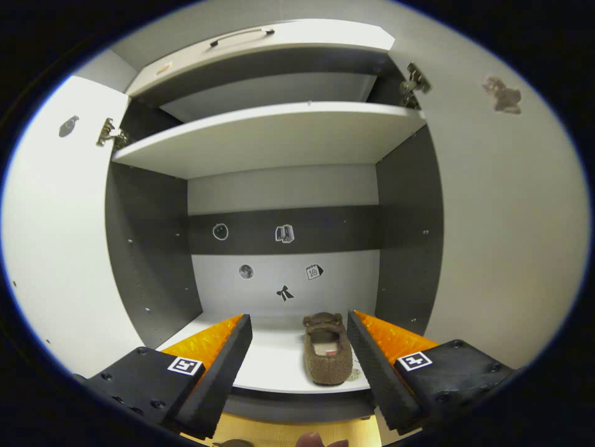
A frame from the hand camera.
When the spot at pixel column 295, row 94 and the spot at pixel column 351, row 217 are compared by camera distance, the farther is the spot at pixel column 351, row 217.
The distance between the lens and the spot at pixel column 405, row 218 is 12.6 inches.
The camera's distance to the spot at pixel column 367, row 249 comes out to 18.7 inches.
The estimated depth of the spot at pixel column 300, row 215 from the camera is 19.2 inches.
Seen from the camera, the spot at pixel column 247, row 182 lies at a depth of 19.5 inches.
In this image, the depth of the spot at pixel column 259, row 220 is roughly 19.5 inches.
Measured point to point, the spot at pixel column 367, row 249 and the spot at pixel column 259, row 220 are 11.2 inches apart.
